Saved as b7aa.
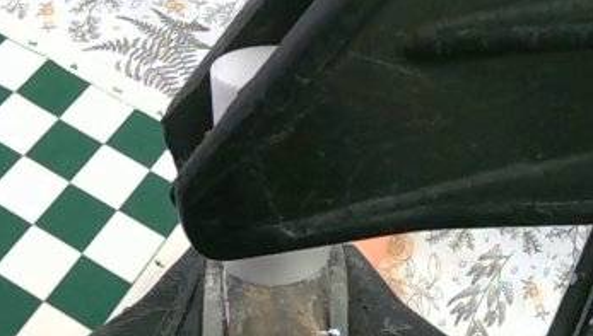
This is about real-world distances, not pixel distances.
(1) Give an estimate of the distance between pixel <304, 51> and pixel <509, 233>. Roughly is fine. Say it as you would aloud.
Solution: four hundred sixty millimetres
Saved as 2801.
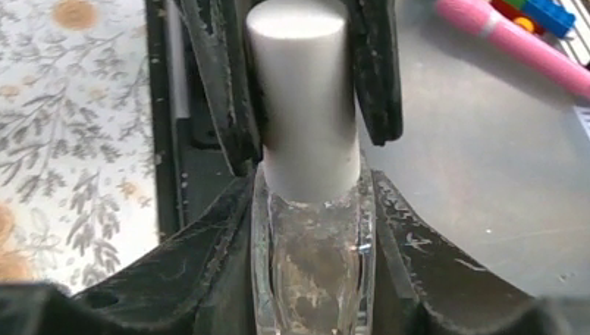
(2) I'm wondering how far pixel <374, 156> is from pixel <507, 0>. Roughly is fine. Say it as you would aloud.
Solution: three hundred sixteen millimetres
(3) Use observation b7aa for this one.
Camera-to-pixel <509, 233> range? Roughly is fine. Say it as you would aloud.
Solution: five hundred fifteen millimetres
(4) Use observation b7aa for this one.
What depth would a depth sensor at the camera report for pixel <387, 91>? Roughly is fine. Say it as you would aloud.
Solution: eighty-six millimetres
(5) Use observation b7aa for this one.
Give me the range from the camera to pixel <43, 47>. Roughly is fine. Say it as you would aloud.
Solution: five hundred thirty-one millimetres
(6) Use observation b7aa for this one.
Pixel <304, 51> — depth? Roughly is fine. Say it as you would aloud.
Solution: eighty-three millimetres
